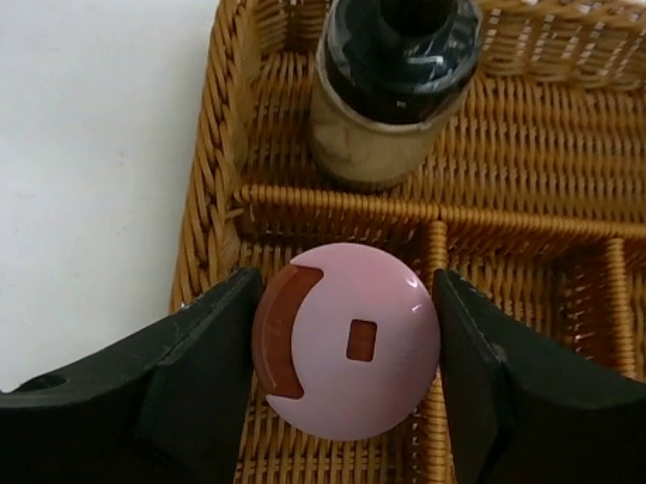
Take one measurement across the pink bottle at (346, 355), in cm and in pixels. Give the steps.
True span ≈ 4.5 cm
Endpoints: (346, 244), (346, 439)
Span in the image = 439 - 244 = 195 px
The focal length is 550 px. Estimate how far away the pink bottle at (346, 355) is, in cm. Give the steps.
Depth = focal length * true span / span in the image = 550 * 4.5 / 195 = 12.7 cm
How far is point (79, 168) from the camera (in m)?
0.283
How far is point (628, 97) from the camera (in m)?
0.331
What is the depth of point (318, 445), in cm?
25.2
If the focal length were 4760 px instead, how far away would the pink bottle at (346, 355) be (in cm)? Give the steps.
Depth = focal length * true span / span in the image = 4760 * 4.5 / 195 = 109.8 cm
